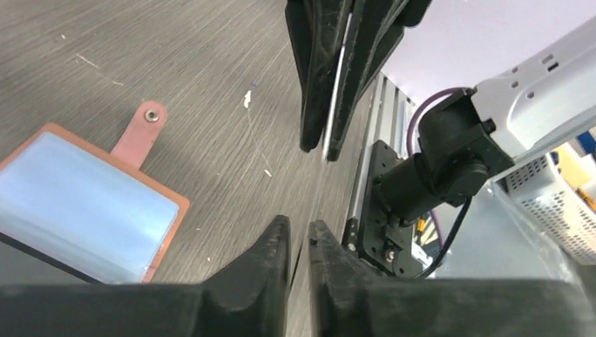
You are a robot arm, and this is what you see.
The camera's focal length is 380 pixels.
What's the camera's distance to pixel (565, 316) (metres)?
0.03 metres

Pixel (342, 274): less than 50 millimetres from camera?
no

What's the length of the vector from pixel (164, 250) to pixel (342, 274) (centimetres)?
19 centimetres

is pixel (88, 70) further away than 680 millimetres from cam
no

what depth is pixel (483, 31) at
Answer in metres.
0.59 metres

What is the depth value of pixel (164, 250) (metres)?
0.24 metres

